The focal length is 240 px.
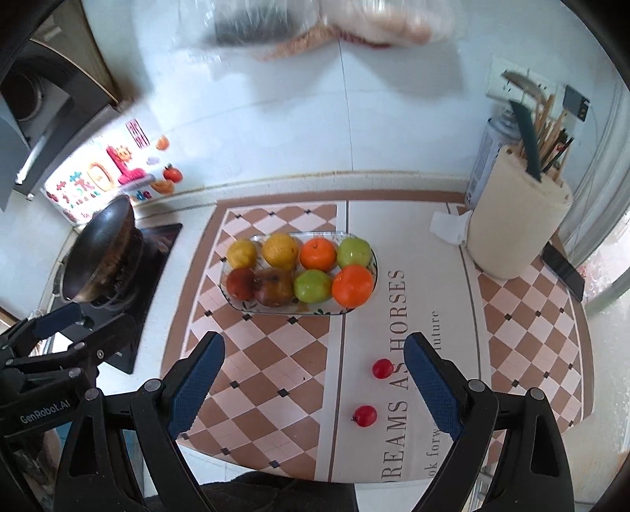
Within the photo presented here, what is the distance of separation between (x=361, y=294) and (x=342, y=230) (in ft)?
0.585

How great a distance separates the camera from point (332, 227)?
18.88 inches

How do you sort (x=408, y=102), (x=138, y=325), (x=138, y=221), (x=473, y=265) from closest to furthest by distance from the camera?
1. (x=408, y=102)
2. (x=473, y=265)
3. (x=138, y=325)
4. (x=138, y=221)

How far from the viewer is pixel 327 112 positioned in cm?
37.5

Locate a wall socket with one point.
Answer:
[498,79]

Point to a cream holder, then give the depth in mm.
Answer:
[516, 232], 272 mm

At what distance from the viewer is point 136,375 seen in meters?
0.369

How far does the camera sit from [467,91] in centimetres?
27.8

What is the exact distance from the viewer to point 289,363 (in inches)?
13.97

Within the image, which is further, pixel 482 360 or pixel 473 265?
pixel 473 265

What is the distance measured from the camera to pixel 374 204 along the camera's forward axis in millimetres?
494

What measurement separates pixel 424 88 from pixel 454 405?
452 mm

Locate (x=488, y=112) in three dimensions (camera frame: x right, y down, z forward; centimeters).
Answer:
(33.4, -29.6, 29.8)

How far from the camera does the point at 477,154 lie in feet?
1.279

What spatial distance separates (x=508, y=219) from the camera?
0.895ft

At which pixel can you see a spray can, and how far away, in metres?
(486, 154), 0.327 metres

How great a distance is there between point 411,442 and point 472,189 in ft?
1.570

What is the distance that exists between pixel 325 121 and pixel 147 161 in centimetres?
45.3

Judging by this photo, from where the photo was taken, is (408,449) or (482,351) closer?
(408,449)

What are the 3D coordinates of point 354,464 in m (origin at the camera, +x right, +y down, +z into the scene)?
(0.058, 0.277, 0.258)
